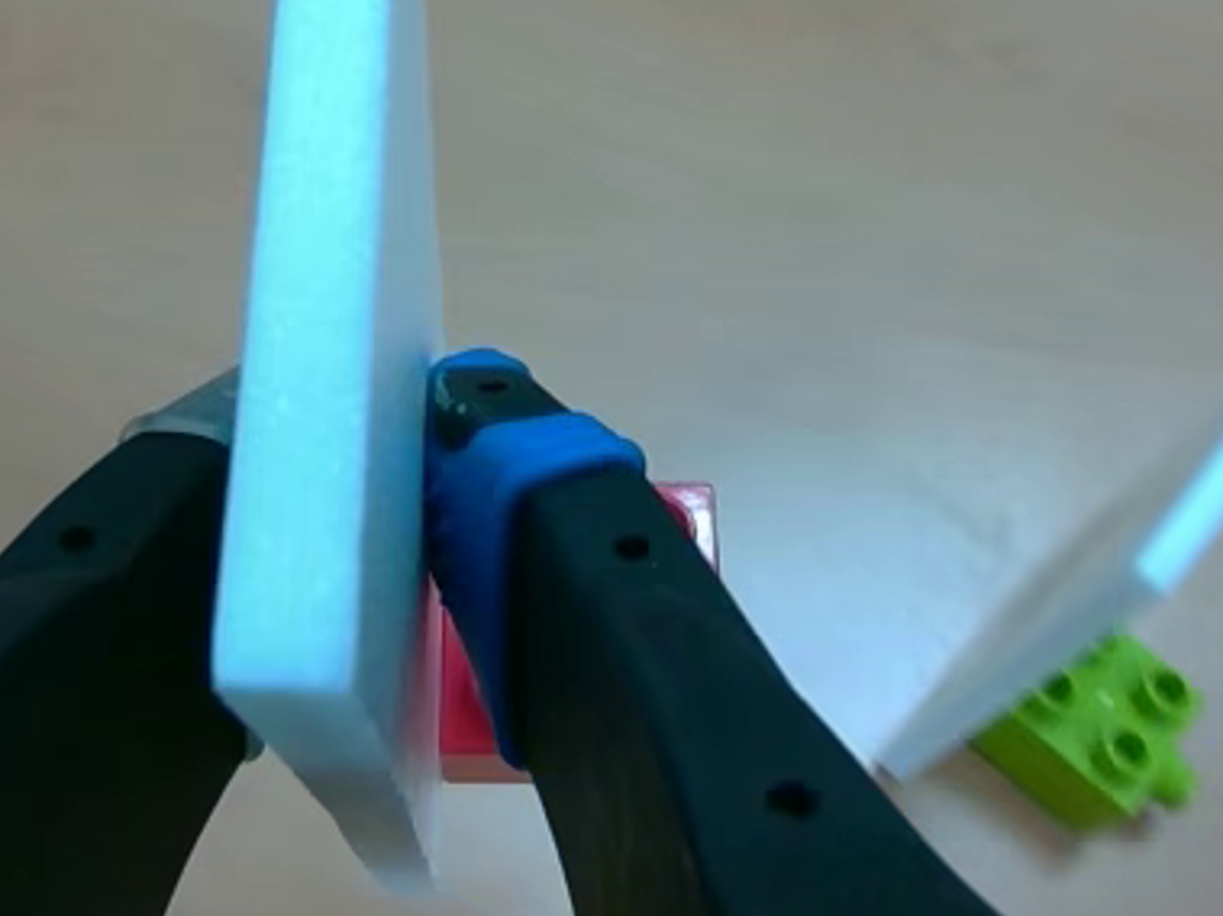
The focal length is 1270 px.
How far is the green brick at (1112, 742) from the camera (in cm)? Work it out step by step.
Physical size ≈ 3.7 cm
Endpoints: (1038, 804), (1185, 682)
Apparent size = √((1185 − 1038)² + (804 − 682)²) = 191 px
Distance from the camera = focal length × physical size ÷ apparent size = 1270 × 3.7 ÷ 191 = 24.6 cm
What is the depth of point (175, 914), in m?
0.224
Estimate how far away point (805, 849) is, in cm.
6.2
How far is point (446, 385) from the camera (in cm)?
11.7
